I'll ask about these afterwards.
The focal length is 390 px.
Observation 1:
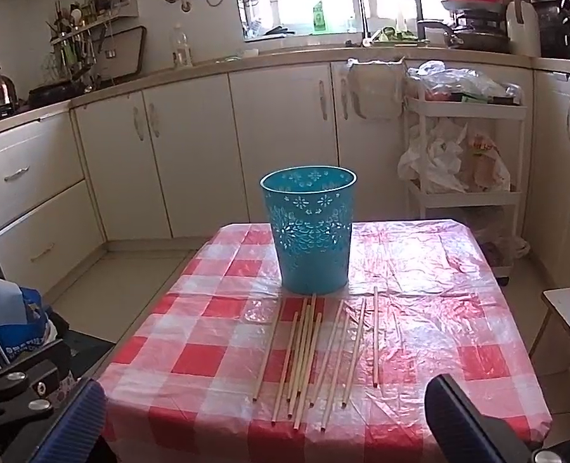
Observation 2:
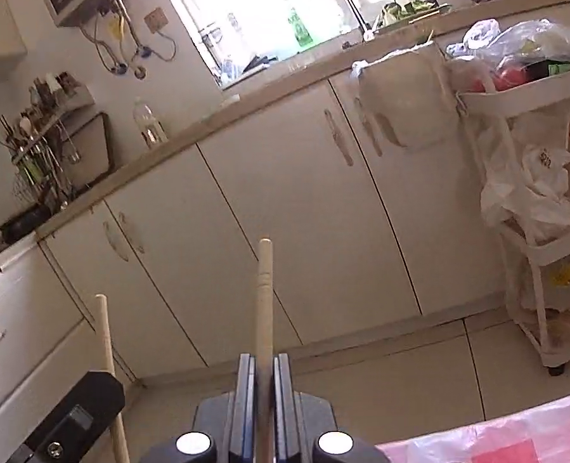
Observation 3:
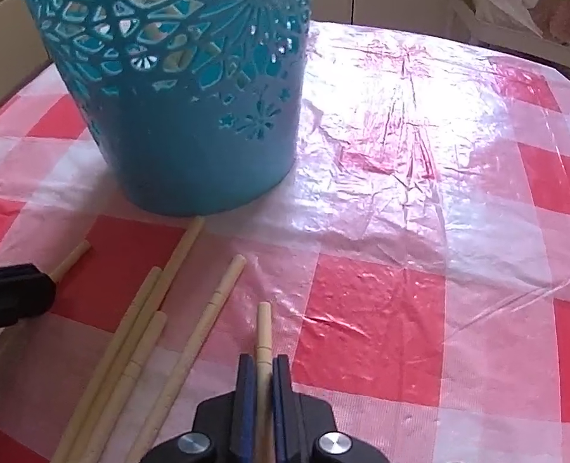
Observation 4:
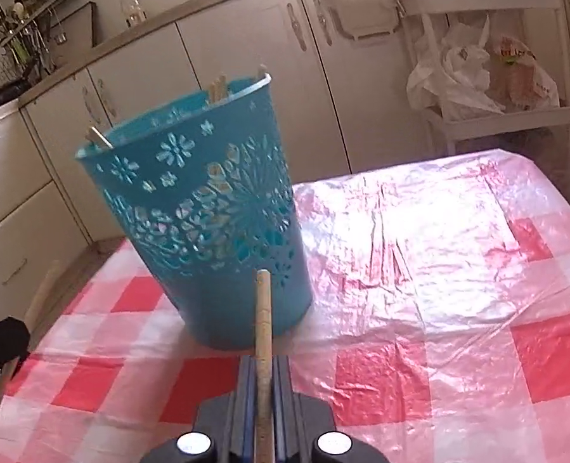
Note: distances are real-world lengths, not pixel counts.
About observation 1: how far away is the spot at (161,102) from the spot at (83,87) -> 0.67m
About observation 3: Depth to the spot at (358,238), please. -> 0.17m
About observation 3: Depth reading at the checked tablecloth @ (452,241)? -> 0.16m
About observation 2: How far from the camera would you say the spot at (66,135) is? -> 1.54m
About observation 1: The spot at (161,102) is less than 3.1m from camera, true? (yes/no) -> yes
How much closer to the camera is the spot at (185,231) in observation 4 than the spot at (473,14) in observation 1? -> 1.07m
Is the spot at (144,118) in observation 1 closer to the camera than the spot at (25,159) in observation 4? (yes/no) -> no
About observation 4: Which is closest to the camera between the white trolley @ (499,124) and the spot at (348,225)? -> the spot at (348,225)
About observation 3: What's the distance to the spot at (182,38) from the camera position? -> 0.11m
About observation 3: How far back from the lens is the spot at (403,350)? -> 0.13m
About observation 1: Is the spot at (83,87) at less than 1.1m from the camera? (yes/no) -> no
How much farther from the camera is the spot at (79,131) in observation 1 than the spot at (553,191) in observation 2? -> 0.96m
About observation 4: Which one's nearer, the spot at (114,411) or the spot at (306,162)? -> the spot at (114,411)
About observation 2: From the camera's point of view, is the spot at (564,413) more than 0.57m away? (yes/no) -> no
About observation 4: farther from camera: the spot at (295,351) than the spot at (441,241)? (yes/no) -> no
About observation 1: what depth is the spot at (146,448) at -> 0.36m
